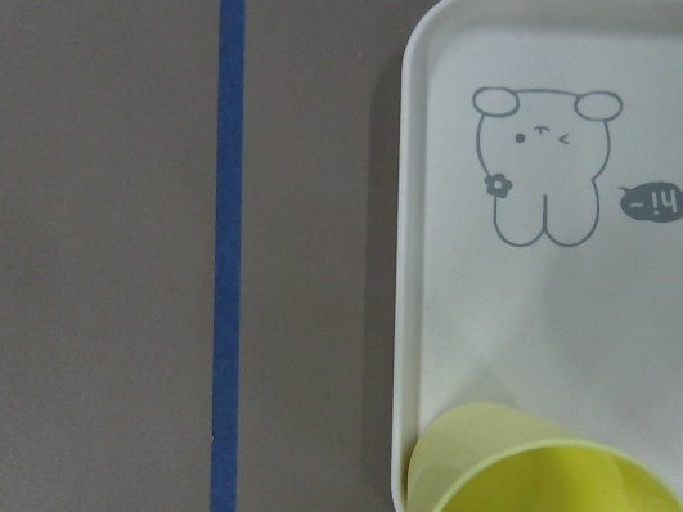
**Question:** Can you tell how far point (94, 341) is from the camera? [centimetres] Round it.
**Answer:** About 23 cm

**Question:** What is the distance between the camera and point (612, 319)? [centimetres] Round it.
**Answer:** About 23 cm

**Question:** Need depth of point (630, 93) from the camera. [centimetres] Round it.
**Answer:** About 23 cm

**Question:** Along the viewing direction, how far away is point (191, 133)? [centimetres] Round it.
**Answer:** About 23 cm

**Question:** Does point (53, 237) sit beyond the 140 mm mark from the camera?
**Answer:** Yes

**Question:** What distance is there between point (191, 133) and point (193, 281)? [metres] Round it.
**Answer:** About 0.06 m

